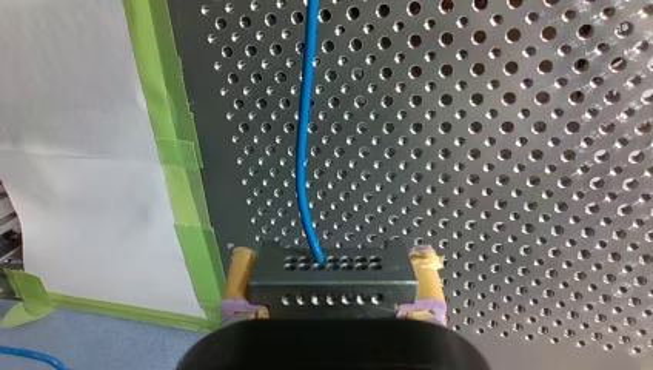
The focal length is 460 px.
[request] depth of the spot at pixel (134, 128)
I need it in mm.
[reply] 409
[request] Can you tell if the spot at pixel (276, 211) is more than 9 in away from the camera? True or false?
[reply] true
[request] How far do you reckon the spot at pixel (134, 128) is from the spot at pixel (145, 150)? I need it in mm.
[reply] 21
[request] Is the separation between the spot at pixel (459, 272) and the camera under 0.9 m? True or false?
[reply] true
